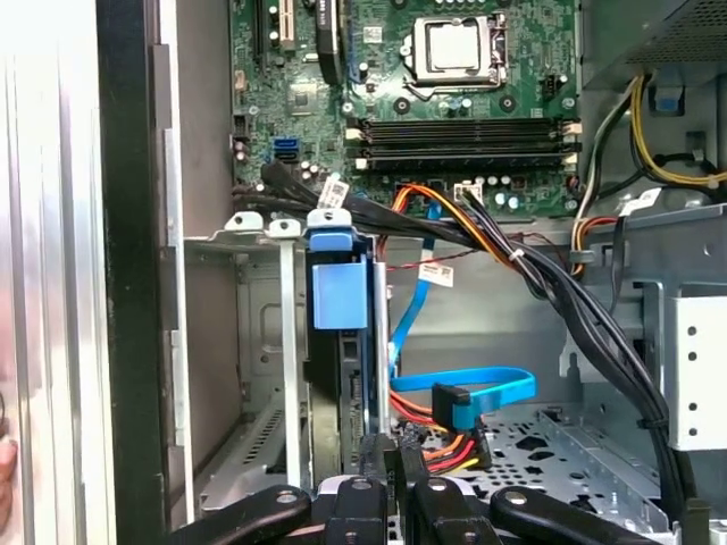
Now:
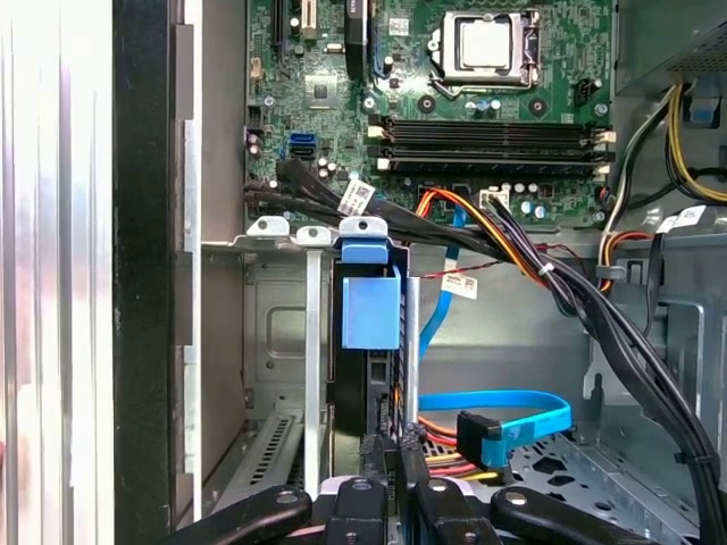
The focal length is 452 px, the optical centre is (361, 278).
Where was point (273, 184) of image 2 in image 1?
[259, 187]
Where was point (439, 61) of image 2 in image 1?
[411, 65]
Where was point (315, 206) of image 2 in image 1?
[296, 205]
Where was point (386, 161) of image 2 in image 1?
[364, 161]
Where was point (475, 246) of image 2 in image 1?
[448, 236]
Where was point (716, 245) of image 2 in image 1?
[669, 224]
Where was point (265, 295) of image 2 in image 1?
[257, 293]
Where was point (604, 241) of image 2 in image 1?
[576, 227]
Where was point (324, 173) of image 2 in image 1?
[307, 175]
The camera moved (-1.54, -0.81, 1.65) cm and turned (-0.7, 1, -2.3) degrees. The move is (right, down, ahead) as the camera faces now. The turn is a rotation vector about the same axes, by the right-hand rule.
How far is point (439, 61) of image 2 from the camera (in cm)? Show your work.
Match in image 1: (411, 65)
Lens distortion: small
With the camera's turn undone = (411, 65) rotated by (0.7, -1, 2.3) degrees = (412, 61)
Disparity in x = 412 - 439 = -27 px
Pixels from centre = 412 - 361 = 51 px
Depth = (focal length * move right - pixels from centre * move ahead) / disparity = (452 * (-1.54) - 51 * 1.65) / (-27) = (-696.08 - 84.15) / (-27) = -780.23 / (-27) = 28.9 cm
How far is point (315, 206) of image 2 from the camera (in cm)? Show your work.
Match in image 1: (296, 205)
Lens distortion: small
With the camera's turn undone = (296, 205) rotated by (0.7, -1, 2.3) degrees = (291, 196)
Disparity in x = 291 - 315 = -24 px
Pixels from centre = 291 - 361 = -70 px
Depth = (focal length * move right - pixels from centre * move ahead) / disparity = (452 * (-1.54) - (-70) * 1.65) / (-24) = (-696.08 - (-115.5)) / (-24) = -580.58 / (-24) = 24.2 cm
